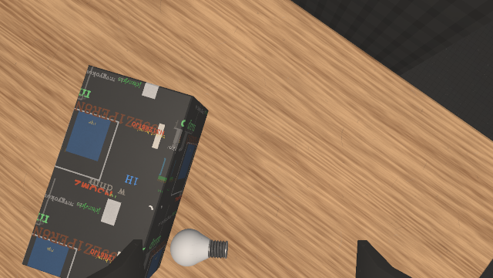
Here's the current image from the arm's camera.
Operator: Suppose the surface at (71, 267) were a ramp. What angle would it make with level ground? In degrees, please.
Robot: 0 deg.
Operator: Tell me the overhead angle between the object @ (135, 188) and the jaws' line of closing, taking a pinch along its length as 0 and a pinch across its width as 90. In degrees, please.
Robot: 73 deg.
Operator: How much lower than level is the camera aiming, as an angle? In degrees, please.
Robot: 85 deg.
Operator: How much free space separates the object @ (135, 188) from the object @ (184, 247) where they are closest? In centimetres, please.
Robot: 0.5 cm.
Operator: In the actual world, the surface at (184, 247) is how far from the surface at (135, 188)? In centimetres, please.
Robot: 5.4 cm.
